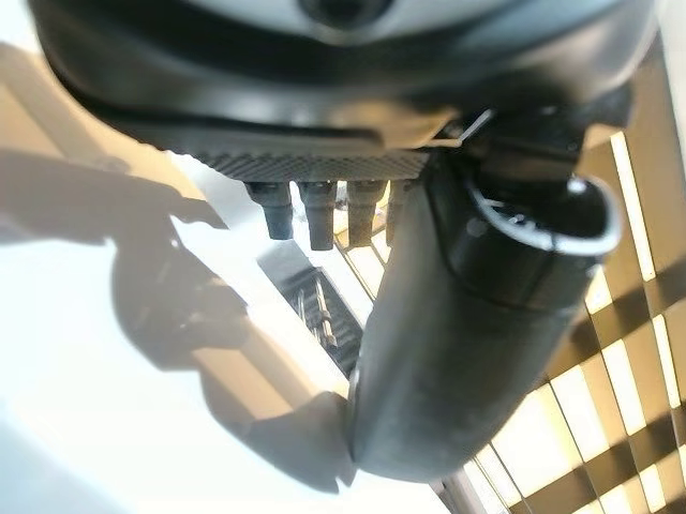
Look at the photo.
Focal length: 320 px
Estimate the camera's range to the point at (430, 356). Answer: 6.3 centimeters
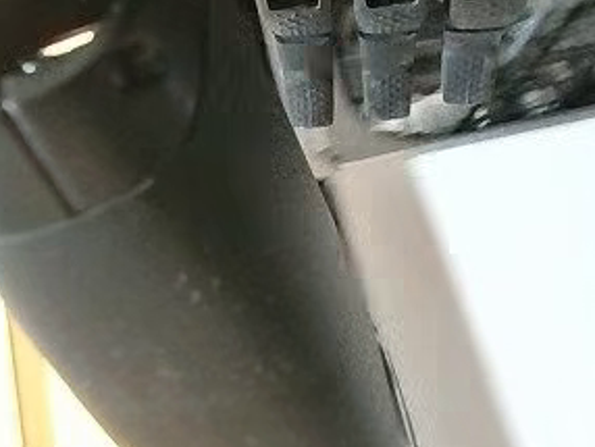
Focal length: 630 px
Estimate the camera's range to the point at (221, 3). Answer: 5.8 centimeters
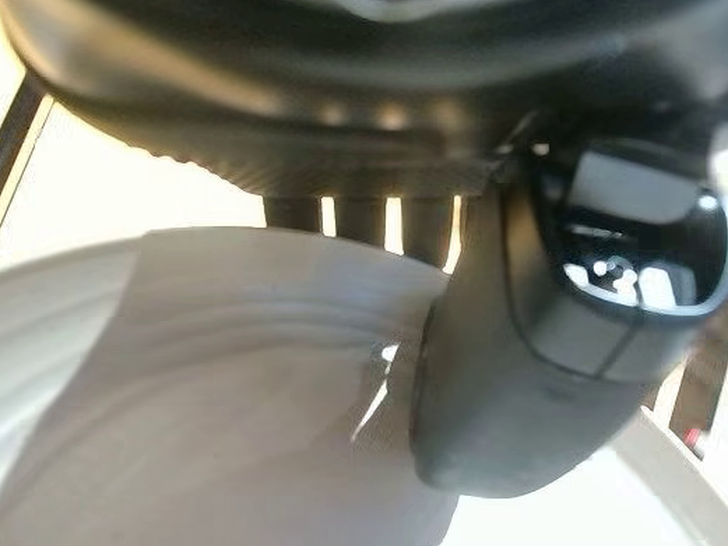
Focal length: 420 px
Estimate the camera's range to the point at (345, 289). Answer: 9.5 centimeters
